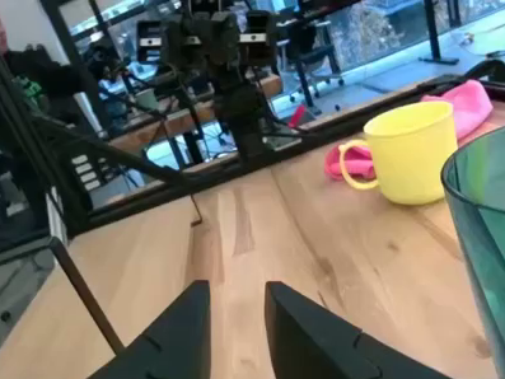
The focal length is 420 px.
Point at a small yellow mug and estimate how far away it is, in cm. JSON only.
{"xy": [411, 145], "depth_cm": 42.2}
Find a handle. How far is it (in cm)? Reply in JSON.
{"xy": [360, 185], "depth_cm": 52.0}
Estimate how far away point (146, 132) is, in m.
1.743
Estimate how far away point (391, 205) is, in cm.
47.1
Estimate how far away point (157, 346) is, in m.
0.069
